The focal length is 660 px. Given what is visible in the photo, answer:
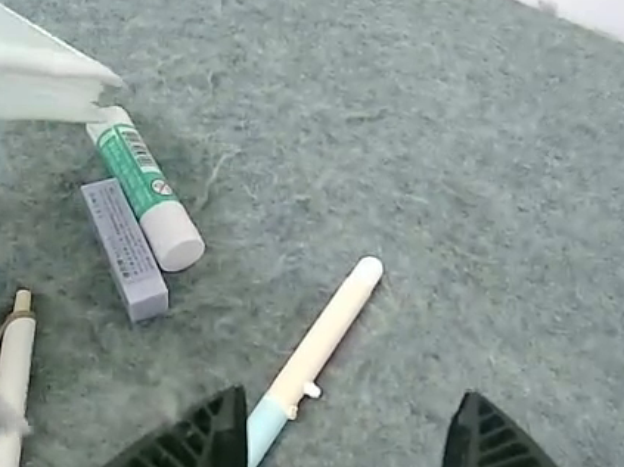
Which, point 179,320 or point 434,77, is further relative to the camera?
point 434,77

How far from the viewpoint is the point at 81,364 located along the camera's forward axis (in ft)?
0.828

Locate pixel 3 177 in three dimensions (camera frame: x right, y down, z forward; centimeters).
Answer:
(-13.8, -2.5, 29.9)

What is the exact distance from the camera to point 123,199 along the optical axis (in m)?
0.274

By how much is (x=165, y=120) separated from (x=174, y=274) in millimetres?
83

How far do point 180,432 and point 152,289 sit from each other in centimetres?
14.7

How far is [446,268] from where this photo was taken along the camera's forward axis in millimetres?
288

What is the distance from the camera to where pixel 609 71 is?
376 mm

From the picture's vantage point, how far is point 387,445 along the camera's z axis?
0.239 m

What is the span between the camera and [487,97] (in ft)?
1.151

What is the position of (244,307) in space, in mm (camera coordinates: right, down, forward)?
(-28, 30, 272)

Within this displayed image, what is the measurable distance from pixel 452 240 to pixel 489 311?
0.037 m

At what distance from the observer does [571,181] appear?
1.059 feet

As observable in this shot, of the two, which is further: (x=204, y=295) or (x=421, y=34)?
(x=421, y=34)

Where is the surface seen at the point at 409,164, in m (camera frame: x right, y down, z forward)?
(0.046, -0.033, 0.320)

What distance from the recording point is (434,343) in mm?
267

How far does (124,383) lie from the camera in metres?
0.249

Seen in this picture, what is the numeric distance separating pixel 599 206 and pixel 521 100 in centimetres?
7.3

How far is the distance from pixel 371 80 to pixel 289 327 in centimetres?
14.7

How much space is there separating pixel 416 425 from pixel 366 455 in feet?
0.076
